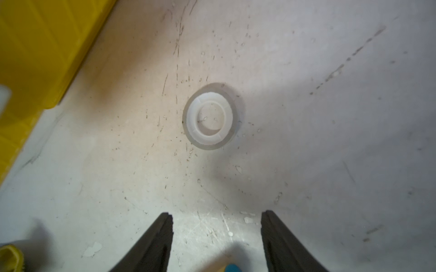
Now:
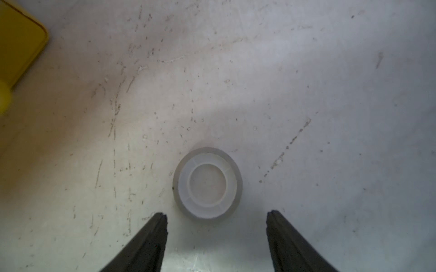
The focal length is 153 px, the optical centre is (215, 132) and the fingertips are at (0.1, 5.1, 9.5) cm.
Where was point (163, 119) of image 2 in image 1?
[219, 36]
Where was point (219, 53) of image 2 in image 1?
out of view
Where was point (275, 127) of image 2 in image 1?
[338, 37]
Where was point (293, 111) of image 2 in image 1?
[364, 18]
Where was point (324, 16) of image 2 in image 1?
out of view
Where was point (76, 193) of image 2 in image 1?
[148, 99]
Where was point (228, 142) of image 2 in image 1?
[281, 55]
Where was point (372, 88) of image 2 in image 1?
out of view
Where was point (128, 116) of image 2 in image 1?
[190, 35]
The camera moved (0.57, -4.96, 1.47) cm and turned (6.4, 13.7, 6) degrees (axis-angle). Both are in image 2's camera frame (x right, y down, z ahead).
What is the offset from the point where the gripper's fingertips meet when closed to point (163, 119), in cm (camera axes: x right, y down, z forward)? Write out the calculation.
Same point in image 1: (219, 36)
Lens distortion: small, but non-square pixels can throw off triangulation
Estimated depth ≈ 11.9 cm
Right of the camera = (x - centre x) · depth / focal length = (163 - 215) · 11.9 / 153 = -4.0 cm
Down from the camera = (y - centre y) · depth / focal length = (119 - 132) · 11.9 / 153 = -1.0 cm
Offset = (right, down, depth) - fingertips = (-4.0, -1.0, 11.9) - (0.1, 5.1, 9.5) = (-4.1, -6.1, 2.4) cm
Would the fingertips close on that exact spot? no
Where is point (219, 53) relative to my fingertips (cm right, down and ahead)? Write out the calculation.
Same point in image 1: out of view, so can't triangulate
Estimated depth ≈ 12.0 cm
Right of the camera ≈ 0.3 cm
Down from the camera ≈ -5.8 cm
Offset = (right, down, depth) - fingertips = (0.3, -5.8, 12.0) - (0.1, 5.1, 9.5) = (0.2, -10.9, 2.5) cm
Would the fingertips close on that exact spot? no
